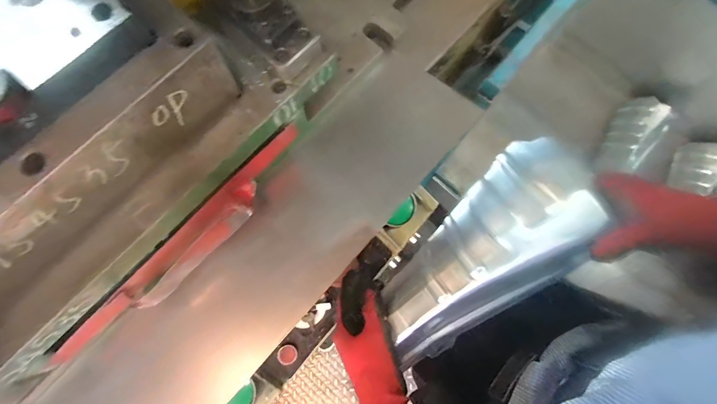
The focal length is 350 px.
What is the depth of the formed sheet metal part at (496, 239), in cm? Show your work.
Endpoints: (385, 300), (593, 174)
True span ~ 28.0 cm
Apparent span = sqrt((593 - 385)**2 + (300 - 174)**2) = 243 px
Depth = focal length * true span / apparent span = 350 * 28.0 / 243 = 40.3 cm
